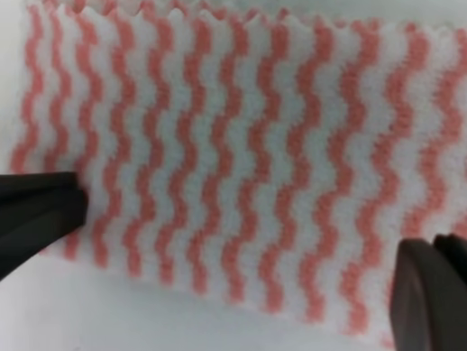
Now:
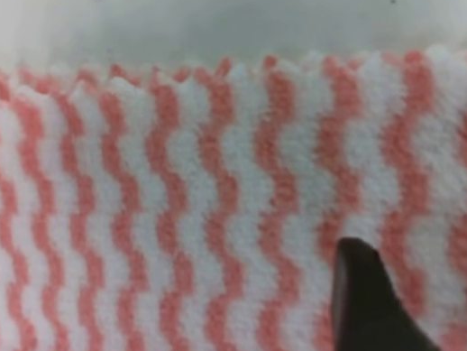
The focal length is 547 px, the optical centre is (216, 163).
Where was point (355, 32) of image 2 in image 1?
out of view
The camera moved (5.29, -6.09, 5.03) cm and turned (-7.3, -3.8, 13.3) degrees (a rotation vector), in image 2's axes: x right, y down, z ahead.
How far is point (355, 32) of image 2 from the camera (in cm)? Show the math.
In image 1: out of view, so can't triangulate
Depth by eye ≈ 11.4 cm
